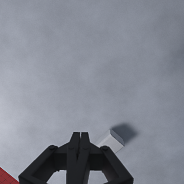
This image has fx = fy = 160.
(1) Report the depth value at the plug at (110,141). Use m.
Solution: 0.231 metres.
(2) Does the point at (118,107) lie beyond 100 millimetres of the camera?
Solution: Yep.
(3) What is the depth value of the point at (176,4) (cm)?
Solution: 19.4 centimetres.
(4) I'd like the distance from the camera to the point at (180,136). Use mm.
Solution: 249 millimetres.
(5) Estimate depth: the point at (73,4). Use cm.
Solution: 19.4 centimetres.
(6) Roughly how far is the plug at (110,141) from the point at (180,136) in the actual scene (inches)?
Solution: 4.5 inches.
